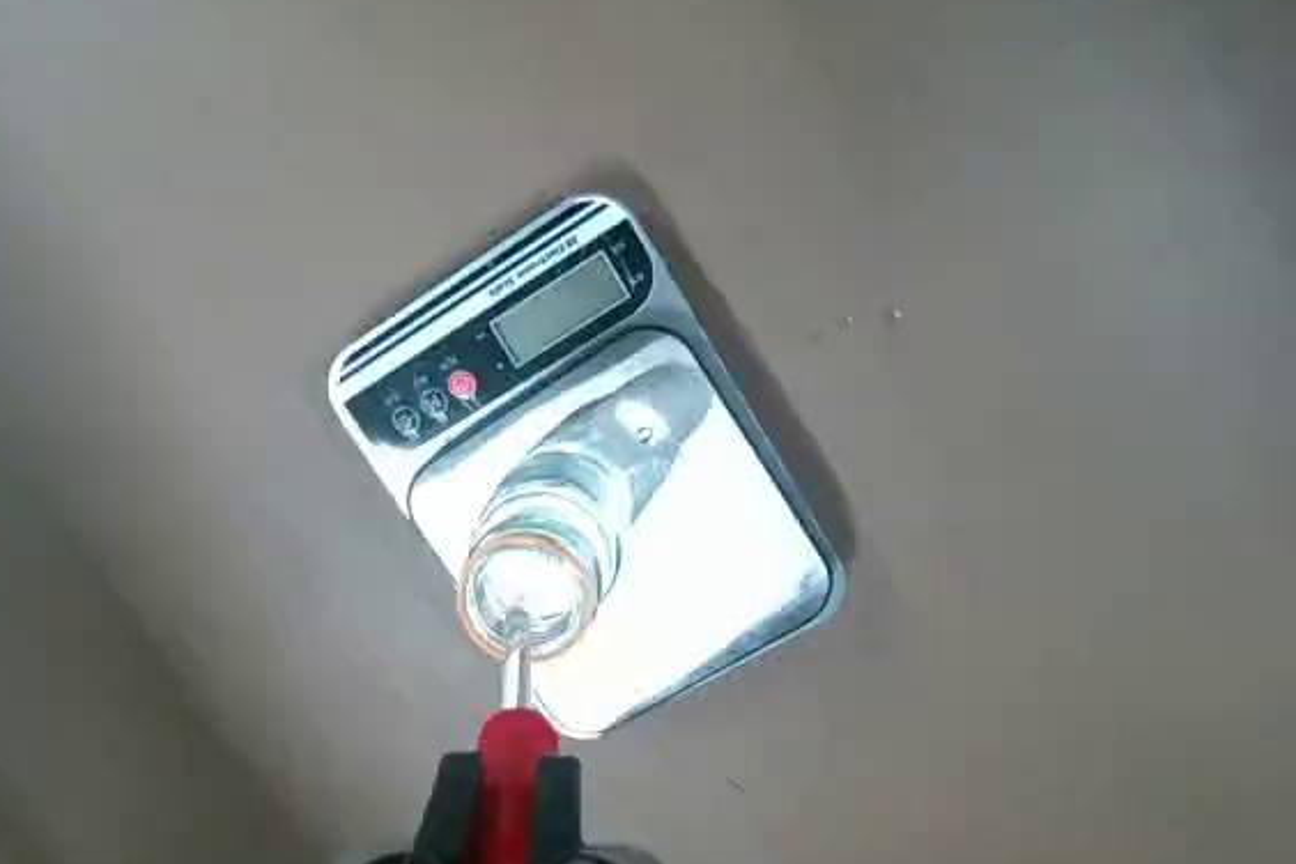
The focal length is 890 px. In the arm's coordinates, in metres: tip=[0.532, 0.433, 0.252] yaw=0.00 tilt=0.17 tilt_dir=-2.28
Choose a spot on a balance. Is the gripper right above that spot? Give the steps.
Balance: at (568, 334)
Where the gripper would land: (573, 592)
Gap right in the image ≈ -0.014 m
Gap up in the image ≈ 0.063 m
Image right, in the arm's axes = (cos(yaw), sin(yaw)) = (cos(0.00), sin(0.00)) = (1.000, 0.000)
Image up, in the arm's axes = (-sin(yaw), cos(yaw)) = (0.000, 1.000)
Move = gap right × image right + gap up × image up = -0.014 × (1.000, 0.000) + 0.063 × (0.000, 1.000) = (-0.014, 0.063) m
New position = tip + move = (0.532, 0.433) + (-0.014, 0.063) = (0.518, 0.496) m
Length of the move = √((-0.014)² + 0.063²) = 0.065 m
Lined up (within 0.02 m)? 0.065 ≥ 0.02, so no
